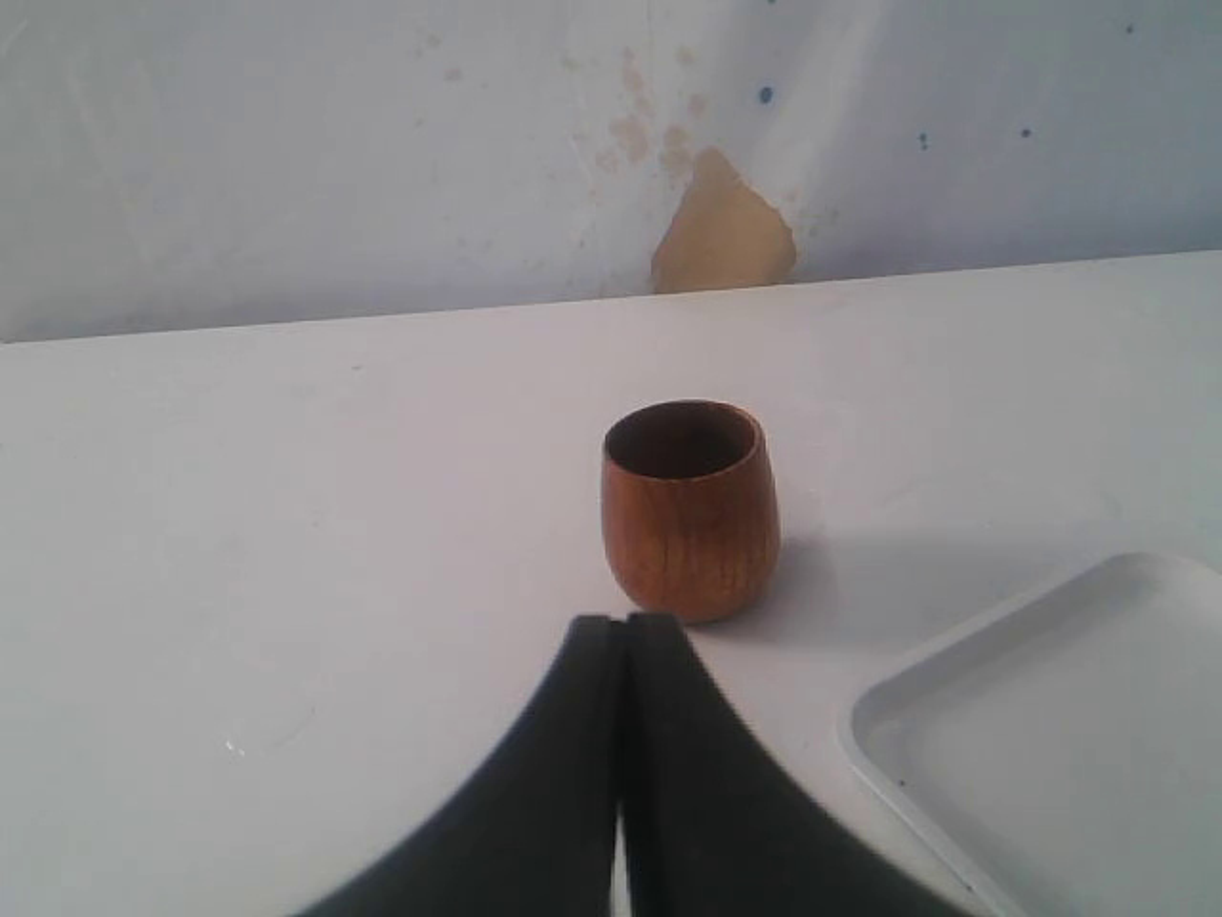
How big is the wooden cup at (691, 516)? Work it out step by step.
Real size ~ 9.6 cm
Edge pixels: (691, 400), (691, 623)
Apparent size = 623 - 400 = 223 px
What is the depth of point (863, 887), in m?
0.063
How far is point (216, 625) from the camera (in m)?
0.440
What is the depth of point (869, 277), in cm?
71.8
